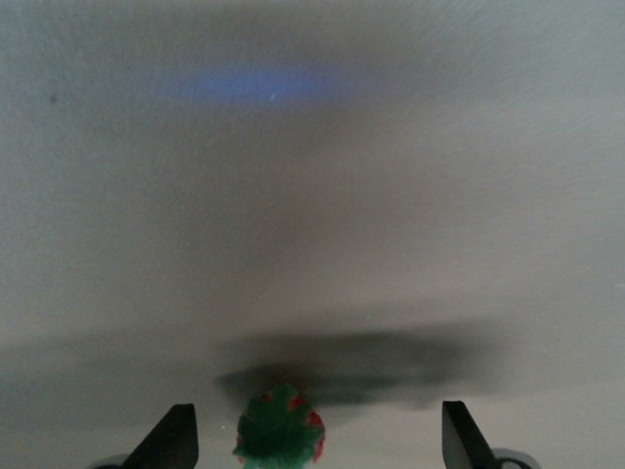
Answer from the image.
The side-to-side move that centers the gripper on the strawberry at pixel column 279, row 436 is 1.4 cm to the left.
